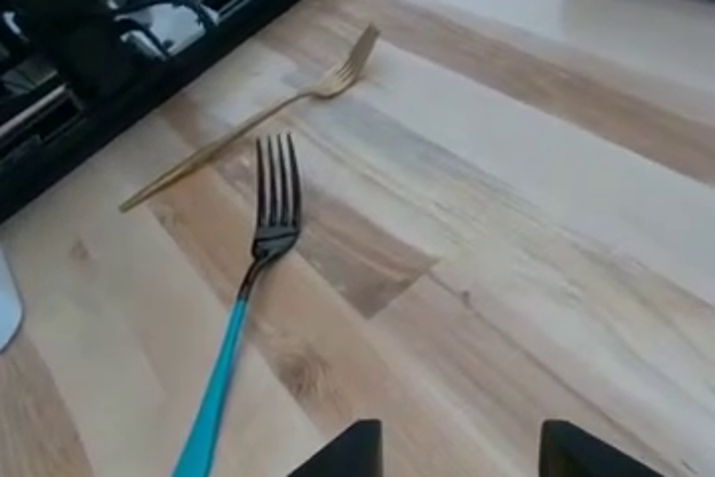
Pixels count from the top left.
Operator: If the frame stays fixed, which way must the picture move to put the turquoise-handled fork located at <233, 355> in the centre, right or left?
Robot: right
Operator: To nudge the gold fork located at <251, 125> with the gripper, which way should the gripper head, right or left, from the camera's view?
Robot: left
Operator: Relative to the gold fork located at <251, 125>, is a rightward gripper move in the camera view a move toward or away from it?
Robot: away from
